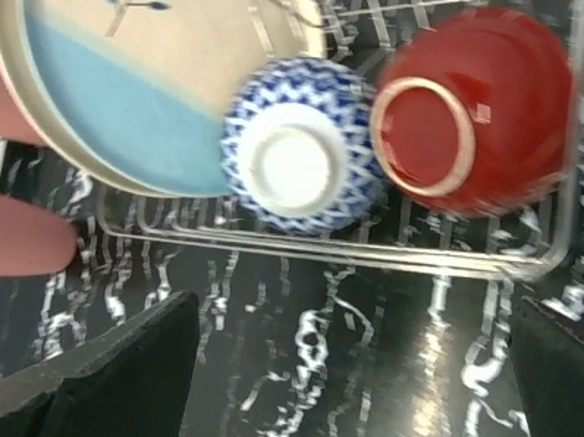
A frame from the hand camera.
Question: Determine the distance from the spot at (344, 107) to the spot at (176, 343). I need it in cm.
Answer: About 22.5 cm

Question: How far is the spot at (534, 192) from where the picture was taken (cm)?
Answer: About 29.3 cm

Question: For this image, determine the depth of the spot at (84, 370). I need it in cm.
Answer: About 9.8 cm

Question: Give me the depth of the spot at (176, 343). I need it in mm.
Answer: About 136 mm

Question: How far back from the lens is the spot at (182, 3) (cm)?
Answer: About 38.1 cm

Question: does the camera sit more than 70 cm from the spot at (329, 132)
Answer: No

